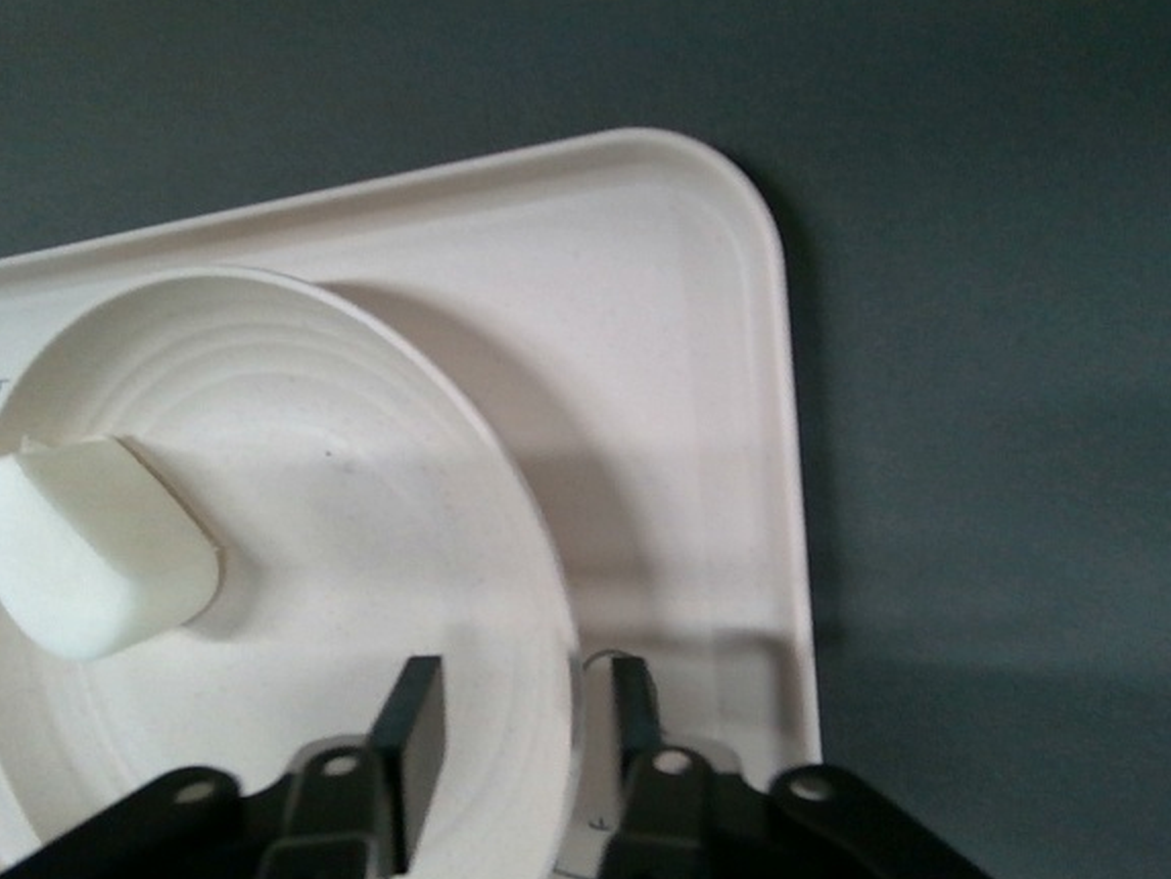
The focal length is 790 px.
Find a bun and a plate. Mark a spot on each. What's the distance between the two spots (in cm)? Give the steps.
Bun: at (95, 552), depth ≈ 19.3 cm
Plate: at (352, 534), depth ≈ 21.3 cm
Gap across the image ≈ 5.9 cm
Depth gap = 21.3 - 19.3 = 2.0 cm
Distance = √(gap across the image² + depth gap²) = √(5.9² + 2.0²) = 6.2 cm
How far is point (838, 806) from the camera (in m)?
0.105
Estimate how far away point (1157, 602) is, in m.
0.156
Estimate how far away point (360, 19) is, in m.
0.202
